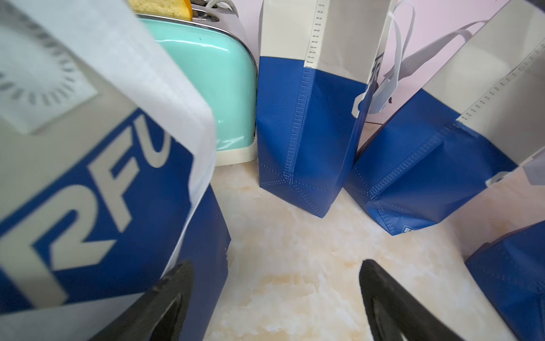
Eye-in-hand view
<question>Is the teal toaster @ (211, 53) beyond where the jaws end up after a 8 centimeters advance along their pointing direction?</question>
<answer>Yes.</answer>
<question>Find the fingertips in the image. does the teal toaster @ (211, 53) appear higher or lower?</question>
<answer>Higher.</answer>
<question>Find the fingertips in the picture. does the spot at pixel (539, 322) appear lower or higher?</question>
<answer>Lower.</answer>
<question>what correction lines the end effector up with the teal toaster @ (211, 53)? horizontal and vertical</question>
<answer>Left: 6.9 centimeters, up: 9.4 centimeters.</answer>
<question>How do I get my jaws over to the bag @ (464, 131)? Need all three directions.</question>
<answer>Right: 19.2 centimeters, up: 2.8 centimeters, forward: 12.2 centimeters.</answer>
